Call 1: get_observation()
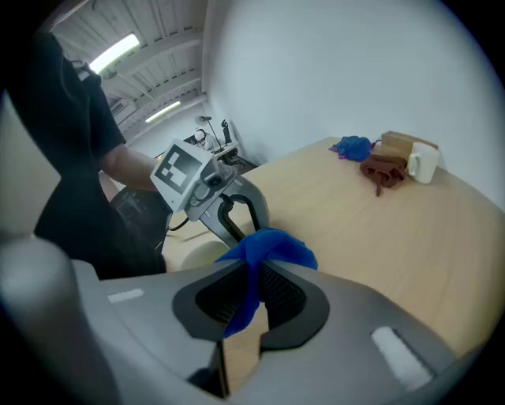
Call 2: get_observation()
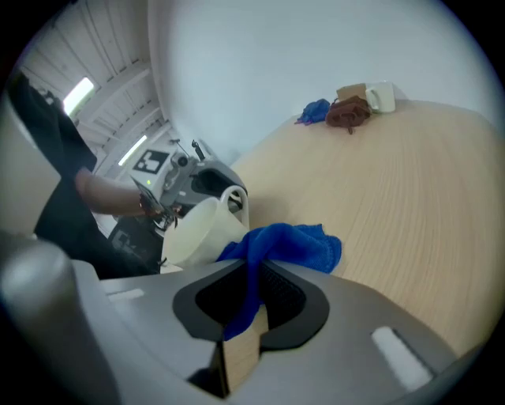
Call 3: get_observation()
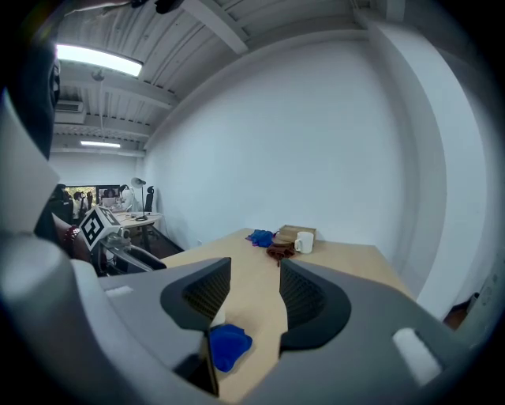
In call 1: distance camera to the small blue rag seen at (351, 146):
35 centimetres
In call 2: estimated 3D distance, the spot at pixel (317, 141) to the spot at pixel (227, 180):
27 centimetres
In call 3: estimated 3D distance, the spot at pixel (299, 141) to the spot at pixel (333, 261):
76 centimetres
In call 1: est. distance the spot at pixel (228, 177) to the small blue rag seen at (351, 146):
47 centimetres
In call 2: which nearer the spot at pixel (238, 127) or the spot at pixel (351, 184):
the spot at pixel (351, 184)
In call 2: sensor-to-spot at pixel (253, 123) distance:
103 centimetres
